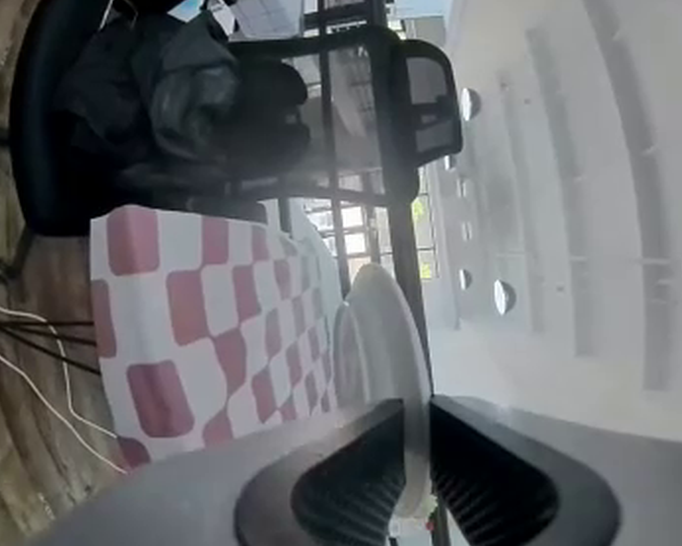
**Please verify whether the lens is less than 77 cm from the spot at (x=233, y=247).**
Yes

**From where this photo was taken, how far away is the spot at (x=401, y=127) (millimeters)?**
Roughly 708 mm

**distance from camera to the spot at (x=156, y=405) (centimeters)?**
Roughly 29.9 cm

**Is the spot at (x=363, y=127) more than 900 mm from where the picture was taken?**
No

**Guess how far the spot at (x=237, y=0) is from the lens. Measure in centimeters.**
Roughly 55.1 cm

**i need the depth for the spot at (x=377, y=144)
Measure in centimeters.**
Roughly 74.0 cm

